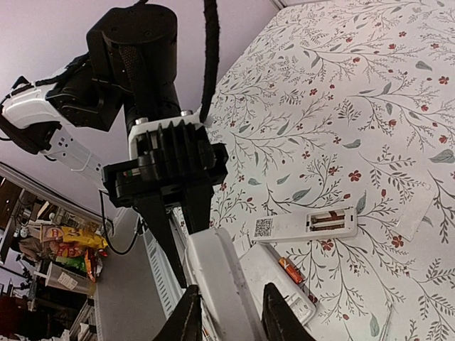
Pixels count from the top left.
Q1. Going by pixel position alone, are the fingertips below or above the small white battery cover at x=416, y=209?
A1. The fingertips appear below the small white battery cover at x=416, y=209 in the photo.

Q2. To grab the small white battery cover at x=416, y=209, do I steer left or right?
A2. Looks like right.

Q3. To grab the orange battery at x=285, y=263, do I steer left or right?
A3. Looks like right.

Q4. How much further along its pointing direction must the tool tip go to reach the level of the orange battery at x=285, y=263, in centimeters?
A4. Roughly 15.0 cm.

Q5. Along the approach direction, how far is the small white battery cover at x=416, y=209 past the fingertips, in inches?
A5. Roughly 4.3 in ahead of the tips.

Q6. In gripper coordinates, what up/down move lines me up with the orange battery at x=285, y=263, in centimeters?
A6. It's 14.7 cm down in the gripper's frame.

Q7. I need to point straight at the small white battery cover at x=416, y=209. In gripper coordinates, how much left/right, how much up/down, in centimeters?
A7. It's 20.6 cm right and 4.2 cm down.

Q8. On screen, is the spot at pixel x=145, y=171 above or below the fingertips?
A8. In the image, the spot at pixel x=145, y=171 is above the fingertips.

